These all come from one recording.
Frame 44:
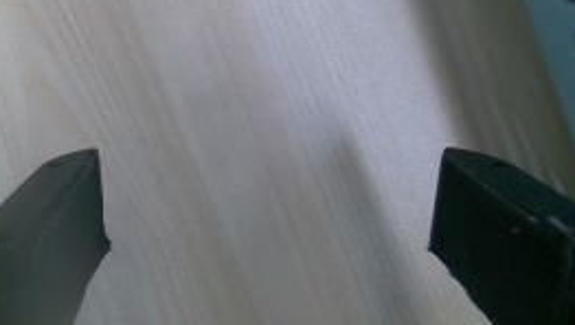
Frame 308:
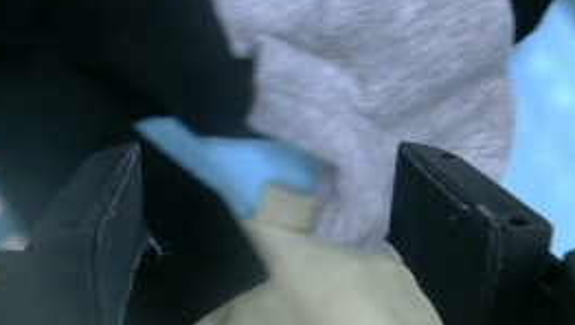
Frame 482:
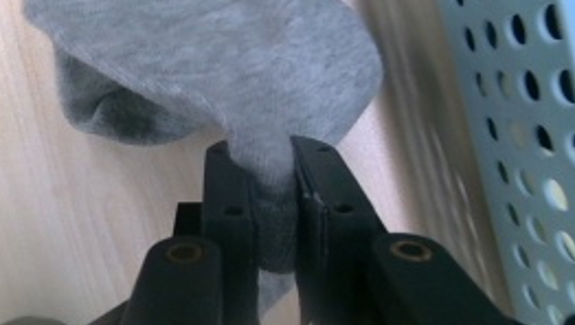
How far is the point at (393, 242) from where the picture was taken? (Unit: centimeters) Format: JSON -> {"result_cm": 7.6}
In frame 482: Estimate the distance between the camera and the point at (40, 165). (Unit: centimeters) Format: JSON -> {"result_cm": 17.8}
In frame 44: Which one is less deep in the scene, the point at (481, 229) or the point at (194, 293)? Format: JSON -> {"result": "point at (481, 229)"}
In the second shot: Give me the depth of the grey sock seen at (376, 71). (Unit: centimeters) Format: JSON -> {"result_cm": 14.9}
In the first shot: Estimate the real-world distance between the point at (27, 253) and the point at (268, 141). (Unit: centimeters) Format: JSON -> {"result_cm": 8.8}
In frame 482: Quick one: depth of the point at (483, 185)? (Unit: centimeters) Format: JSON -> {"result_cm": 18.8}
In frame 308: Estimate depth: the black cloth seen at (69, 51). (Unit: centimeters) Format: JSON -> {"result_cm": 15.6}
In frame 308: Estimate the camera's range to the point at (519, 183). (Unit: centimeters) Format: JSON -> {"result_cm": 18.9}
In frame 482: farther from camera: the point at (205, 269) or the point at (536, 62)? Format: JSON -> {"result": "point at (536, 62)"}
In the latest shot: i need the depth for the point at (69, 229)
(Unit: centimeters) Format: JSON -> {"result_cm": 18.3}
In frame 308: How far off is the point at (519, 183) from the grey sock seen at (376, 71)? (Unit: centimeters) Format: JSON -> {"result_cm": 7.9}
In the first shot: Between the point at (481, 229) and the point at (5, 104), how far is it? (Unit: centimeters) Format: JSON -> {"result_cm": 13.1}
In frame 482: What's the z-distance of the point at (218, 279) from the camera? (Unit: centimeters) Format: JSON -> {"result_cm": 6.6}
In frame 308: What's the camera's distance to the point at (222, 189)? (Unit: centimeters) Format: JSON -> {"result_cm": 17.5}
